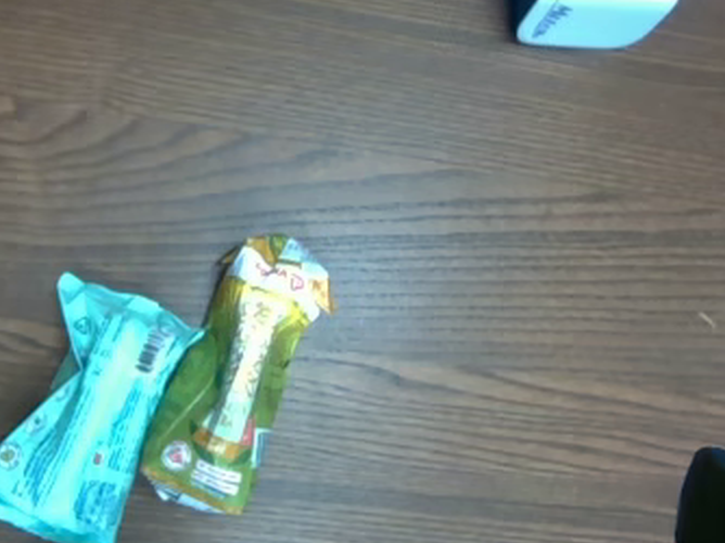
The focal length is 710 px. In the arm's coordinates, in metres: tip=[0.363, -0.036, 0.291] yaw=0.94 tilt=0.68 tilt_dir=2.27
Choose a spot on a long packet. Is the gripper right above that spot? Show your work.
Long packet: at (215, 418)
Where the gripper would land: (195, 410)
Offset right in the picture ≈ 0.010 m
Offset up in the picture ≈ -0.003 m
Picture right, in the arm's axes = (cos(yaw), sin(yaw)) = (cos(0.94), sin(0.94)) = (0.590, 0.808)
Picture up, in the arm's axes = (-sin(yaw), cos(yaw)) = (-0.808, 0.590)
Move = offset right · picture right + offset up · picture up = 0.010 · (0.590, 0.808) + (-0.003) · (-0.808, 0.590) = (0.008, 0.006) m
Goal = tip + move = (0.363, -0.036) + (0.008, 0.006) = (0.371, -0.030) m
Distance to move = √(0.008² + 0.006²) = 0.010 m
Lined up (within 0.02 m)? 0.010 < 0.02, so yes
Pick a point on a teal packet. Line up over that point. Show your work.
Teal packet: at (51, 483)
Where the gripper would land: (195, 410)
Offset right in the picture ≈ -0.067 m
Offset up in the picture ≈ -0.034 m
Picture right, in the arm's axes = (cos(yaw), sin(yaw)) = (cos(0.94), sin(0.94)) = (0.590, 0.808)
Picture up, in the arm's axes = (-sin(yaw), cos(yaw)) = (-0.808, 0.590)
Move = offset right · picture right + offset up · picture up = -0.067 · (0.590, 0.808) + (-0.034) · (-0.808, 0.590) = (-0.012, -0.074) m
Goal = tip + move = (0.363, -0.036) + (-0.012, -0.074) = (0.351, -0.110) m
Distance to move = √((-0.012)² + (-0.074)²) = 0.075 m
Lined up before the move (within 0.02 m)? 0.075 ≥ 0.02, so no
